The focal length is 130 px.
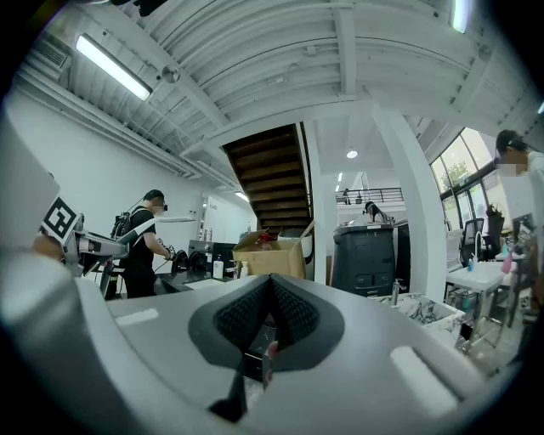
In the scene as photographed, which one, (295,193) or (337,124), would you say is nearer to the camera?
(295,193)

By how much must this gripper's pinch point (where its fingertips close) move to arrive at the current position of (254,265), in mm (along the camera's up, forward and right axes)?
(-353, 850, -134)

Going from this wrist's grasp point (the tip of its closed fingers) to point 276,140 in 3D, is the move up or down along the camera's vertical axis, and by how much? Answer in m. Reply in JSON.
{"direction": "up", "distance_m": 1.151}

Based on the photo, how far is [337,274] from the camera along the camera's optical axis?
42.24 inches

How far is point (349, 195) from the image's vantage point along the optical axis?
5817 mm

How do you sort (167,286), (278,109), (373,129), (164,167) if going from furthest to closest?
(373,129) → (164,167) → (278,109) → (167,286)

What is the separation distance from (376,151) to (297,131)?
162.02 inches

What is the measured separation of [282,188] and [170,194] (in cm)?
234.8

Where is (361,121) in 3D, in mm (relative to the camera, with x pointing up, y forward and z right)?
(2453, 2564, 2356)

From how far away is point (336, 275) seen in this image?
1106mm

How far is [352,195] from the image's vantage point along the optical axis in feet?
18.877

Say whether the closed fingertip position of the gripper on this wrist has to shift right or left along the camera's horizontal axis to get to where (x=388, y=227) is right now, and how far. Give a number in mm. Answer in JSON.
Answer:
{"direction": "right", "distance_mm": 1001}

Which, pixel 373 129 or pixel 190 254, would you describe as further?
pixel 373 129

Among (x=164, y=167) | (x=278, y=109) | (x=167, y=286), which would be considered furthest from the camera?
(x=164, y=167)

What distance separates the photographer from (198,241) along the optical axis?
1.568 meters

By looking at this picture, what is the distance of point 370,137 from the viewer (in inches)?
120.23

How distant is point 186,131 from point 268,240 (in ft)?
7.241

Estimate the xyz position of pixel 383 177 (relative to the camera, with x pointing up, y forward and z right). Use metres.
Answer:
(1.648, 4.648, 5.028)

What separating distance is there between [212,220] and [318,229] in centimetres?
293.4

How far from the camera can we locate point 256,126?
1.486 meters

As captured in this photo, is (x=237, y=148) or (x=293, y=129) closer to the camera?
(x=293, y=129)

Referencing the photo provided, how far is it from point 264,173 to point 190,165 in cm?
155.9

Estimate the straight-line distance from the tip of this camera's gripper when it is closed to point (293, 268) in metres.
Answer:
0.871

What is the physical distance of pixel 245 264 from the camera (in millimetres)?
950

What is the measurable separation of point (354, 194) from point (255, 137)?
18.693 feet

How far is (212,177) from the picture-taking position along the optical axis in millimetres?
2728

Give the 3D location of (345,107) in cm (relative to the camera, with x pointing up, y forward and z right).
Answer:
(120.6, 109.7, 82.7)
